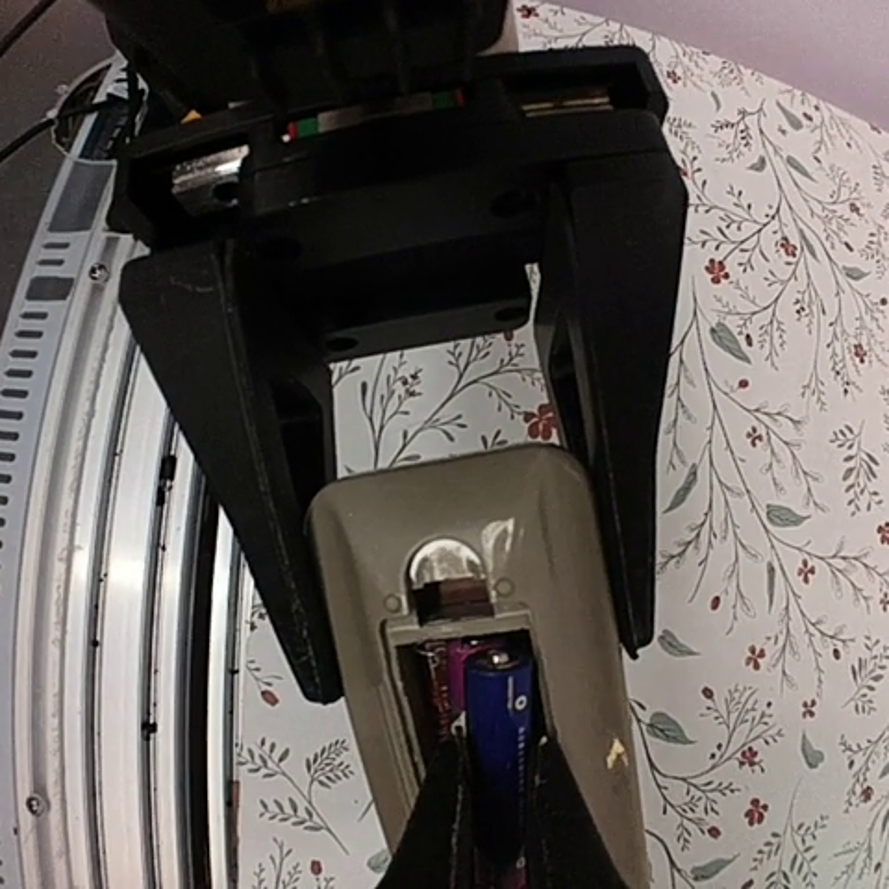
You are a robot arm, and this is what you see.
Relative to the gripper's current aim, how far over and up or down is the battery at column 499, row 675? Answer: left by 0.000 m, then up by 0.019 m
